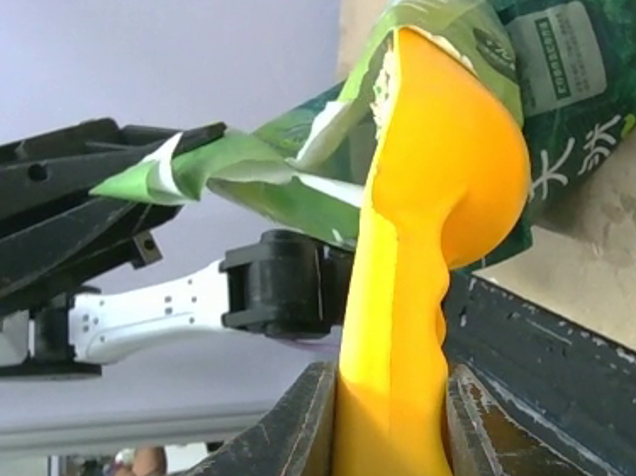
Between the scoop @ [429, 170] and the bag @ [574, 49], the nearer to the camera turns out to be the scoop.
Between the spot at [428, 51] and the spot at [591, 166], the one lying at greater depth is the spot at [591, 166].
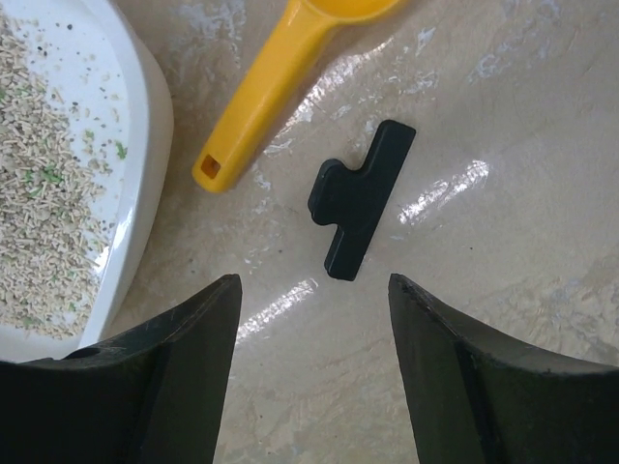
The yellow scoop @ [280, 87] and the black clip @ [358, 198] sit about 0.075 metres from each other.
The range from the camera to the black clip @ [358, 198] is 0.223 metres.
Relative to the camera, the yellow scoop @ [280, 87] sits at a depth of 0.187 metres.
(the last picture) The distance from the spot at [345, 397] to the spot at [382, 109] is 0.199 metres.
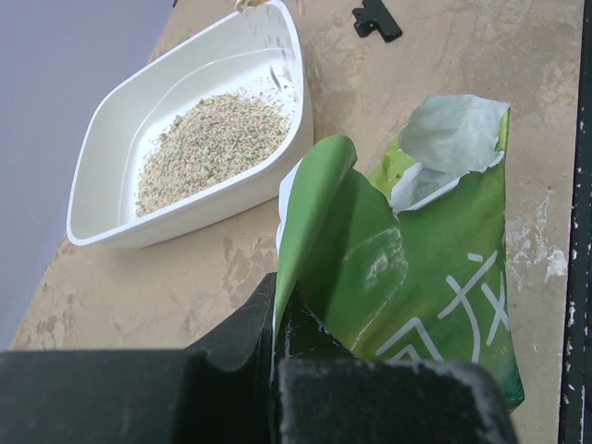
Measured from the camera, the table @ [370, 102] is 0.411 metres away.
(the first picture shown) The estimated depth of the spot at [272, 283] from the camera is 0.544 metres.
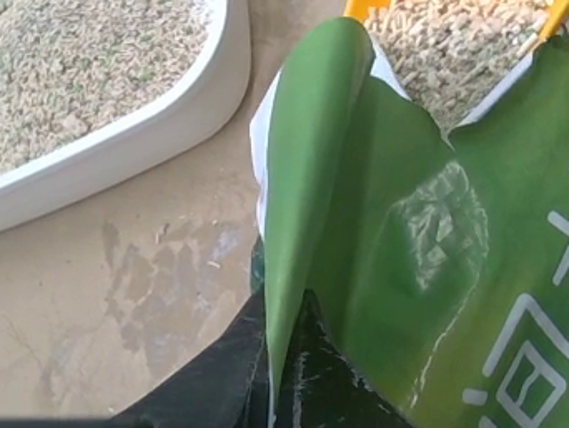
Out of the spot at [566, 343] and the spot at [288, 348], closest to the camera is the spot at [288, 348].
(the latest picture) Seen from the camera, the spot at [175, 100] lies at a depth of 0.346 metres.
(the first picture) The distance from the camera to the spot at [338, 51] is 0.812 metres.
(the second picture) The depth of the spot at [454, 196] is 0.228 metres.
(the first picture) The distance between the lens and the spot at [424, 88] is 0.190 metres.
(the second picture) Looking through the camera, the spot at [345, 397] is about 0.276 metres away.
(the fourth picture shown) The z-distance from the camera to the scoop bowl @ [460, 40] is 0.177 metres.
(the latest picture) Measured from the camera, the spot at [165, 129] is 0.378 metres away.
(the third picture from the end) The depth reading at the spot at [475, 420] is 0.069 metres.
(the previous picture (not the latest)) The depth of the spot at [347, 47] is 0.464 metres.
